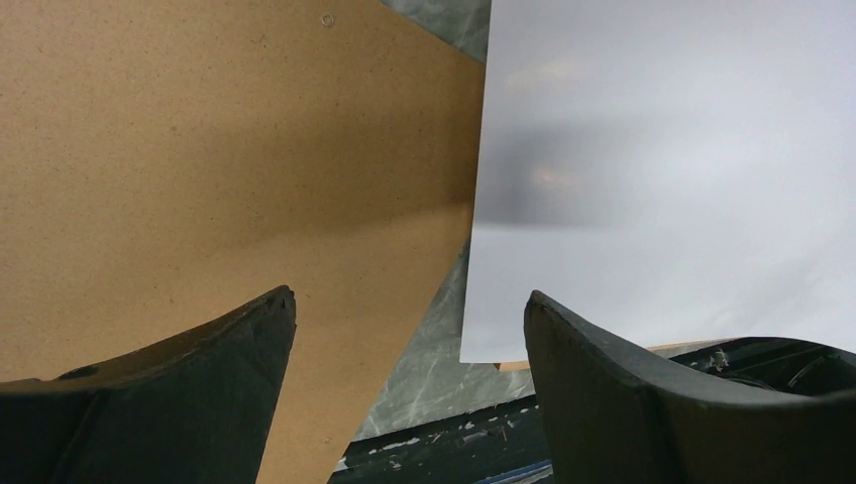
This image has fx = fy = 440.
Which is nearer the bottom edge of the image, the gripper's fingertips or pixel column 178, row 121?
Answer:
The gripper's fingertips.
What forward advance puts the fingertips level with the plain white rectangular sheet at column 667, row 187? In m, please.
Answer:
0.097 m.
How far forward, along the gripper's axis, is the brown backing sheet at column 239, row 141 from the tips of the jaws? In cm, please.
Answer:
5.3 cm.
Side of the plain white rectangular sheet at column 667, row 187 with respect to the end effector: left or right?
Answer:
Right.
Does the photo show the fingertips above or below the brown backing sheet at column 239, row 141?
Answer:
Below.
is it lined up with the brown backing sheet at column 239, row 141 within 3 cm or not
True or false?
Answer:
False.
